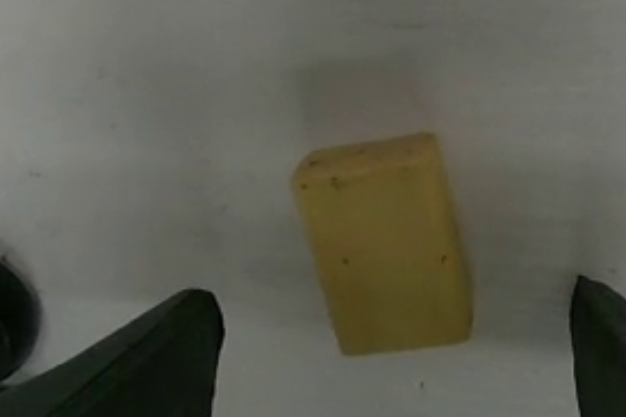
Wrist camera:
<question>For my lab report, what is the width of the small tan block eraser at pixel column 372, row 199 (m)? A rough figure will do.</question>
<answer>My estimate is 0.02 meters.</answer>
<question>I'd like the real length of the small tan block eraser at pixel column 372, row 199, please. (in m) A rough figure will do.</question>
<answer>I'd put the small tan block eraser at pixel column 372, row 199 at 0.03 meters.</answer>
